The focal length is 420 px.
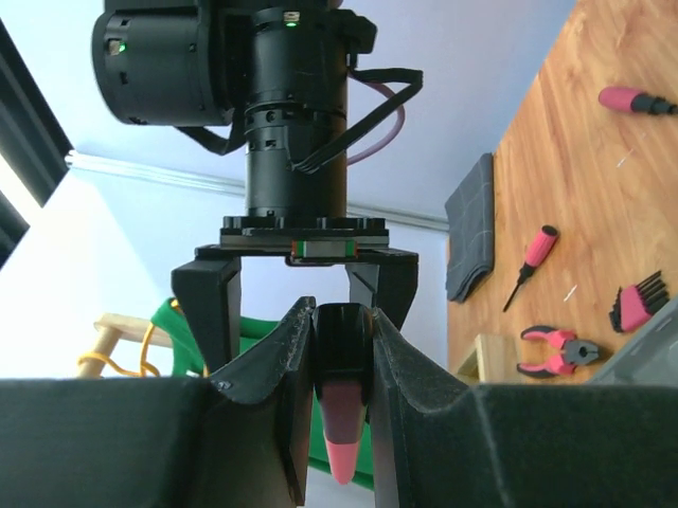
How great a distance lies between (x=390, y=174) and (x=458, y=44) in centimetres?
31.5

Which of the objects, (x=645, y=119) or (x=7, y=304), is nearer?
(x=645, y=119)

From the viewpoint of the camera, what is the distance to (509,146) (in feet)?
2.296

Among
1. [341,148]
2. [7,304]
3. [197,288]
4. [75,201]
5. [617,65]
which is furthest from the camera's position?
[75,201]

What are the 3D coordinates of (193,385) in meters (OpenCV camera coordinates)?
(-0.012, 0.010, 0.033)

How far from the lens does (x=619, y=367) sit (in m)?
0.328

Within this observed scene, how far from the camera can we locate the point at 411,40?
67.9cm

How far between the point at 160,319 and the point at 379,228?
14.59 inches

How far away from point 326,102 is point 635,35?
39.6 cm

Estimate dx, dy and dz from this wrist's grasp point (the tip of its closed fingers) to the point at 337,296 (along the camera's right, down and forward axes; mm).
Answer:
(-17, 66, 752)

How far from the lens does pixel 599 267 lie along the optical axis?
40.9 centimetres

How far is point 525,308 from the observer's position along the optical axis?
1.777 ft

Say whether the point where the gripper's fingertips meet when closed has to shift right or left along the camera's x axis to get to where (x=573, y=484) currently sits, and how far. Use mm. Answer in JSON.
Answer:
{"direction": "right", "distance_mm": 17}

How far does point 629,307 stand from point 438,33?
1.714ft

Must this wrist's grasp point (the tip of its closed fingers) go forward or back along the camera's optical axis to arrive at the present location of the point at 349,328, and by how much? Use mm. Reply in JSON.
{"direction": "back", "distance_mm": 37}

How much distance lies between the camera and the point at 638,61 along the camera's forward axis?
1.317ft

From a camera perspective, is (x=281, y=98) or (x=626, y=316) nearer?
(x=281, y=98)

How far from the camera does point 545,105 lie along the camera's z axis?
1.930 ft

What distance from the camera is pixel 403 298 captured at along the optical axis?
0.643 feet

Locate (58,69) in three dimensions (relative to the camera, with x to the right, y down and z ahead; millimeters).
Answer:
(-553, -364, 787)

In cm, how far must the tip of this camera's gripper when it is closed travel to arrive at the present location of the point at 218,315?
6.7

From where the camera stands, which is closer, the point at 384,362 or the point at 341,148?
the point at 384,362

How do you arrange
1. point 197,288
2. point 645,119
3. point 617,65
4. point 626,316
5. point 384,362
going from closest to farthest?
point 384,362 → point 197,288 → point 626,316 → point 645,119 → point 617,65

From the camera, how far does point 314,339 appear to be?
0.109 m

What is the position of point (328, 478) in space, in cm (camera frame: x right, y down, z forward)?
(-0.3, 3.6, 6.7)

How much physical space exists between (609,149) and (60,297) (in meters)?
0.946

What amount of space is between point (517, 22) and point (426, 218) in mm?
482
